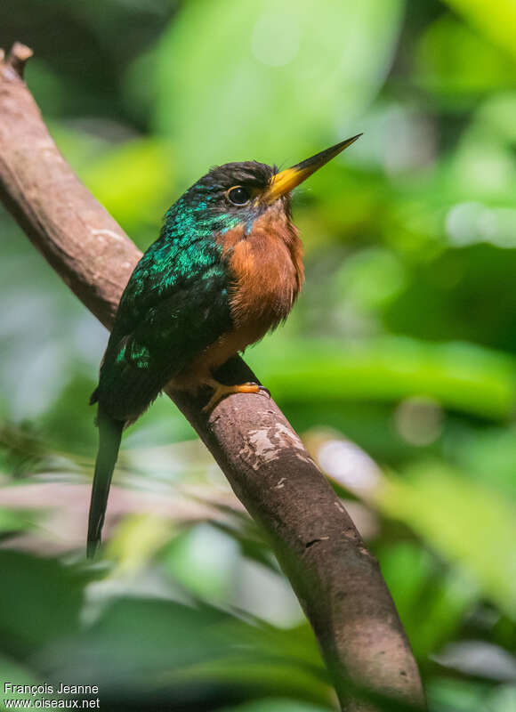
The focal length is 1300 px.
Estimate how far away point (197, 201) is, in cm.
46.8
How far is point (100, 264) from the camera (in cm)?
45.2
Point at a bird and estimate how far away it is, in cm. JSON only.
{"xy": [201, 297], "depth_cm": 43.6}
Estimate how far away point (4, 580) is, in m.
0.243
